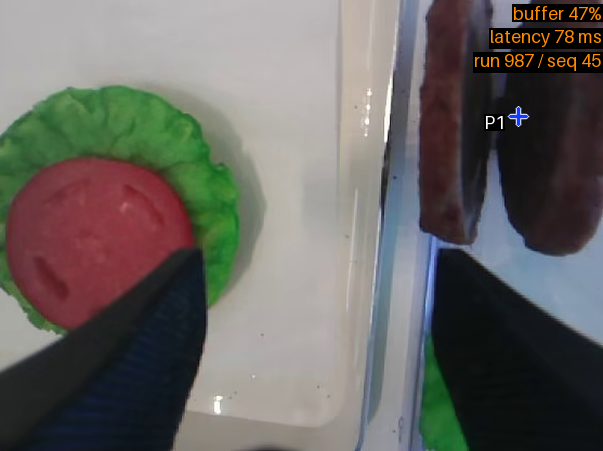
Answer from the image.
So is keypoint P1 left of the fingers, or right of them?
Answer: Right.
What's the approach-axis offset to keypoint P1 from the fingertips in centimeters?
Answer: 8.5 cm.
